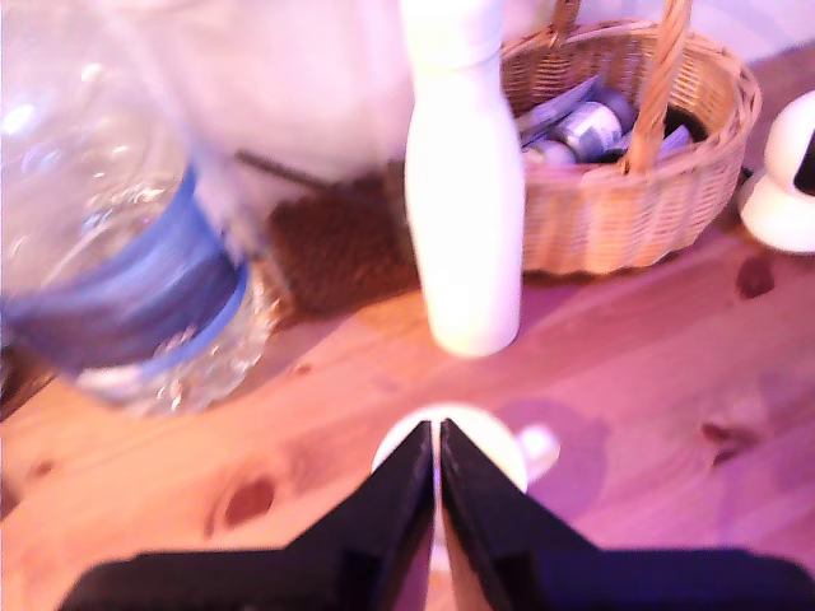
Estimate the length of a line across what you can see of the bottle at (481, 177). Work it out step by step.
Real span: about 6.1 cm
Edge pixels: (405, 179), (522, 176)
Span in pixels = sqrt((522 - 405)^2 + (179 - 176)^2) = 117 px
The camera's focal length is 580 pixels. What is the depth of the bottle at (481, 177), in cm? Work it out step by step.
Distance = focal length * real span / span in pixels = 580 * 6.1 / 117 = 30.2 cm
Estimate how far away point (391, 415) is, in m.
0.413
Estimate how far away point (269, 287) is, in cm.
47.8
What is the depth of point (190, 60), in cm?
39.3
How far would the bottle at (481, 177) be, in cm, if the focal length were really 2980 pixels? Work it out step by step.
Distance = focal length * real span / span in pixels = 2980 * 6.1 / 117 = 155.4 cm
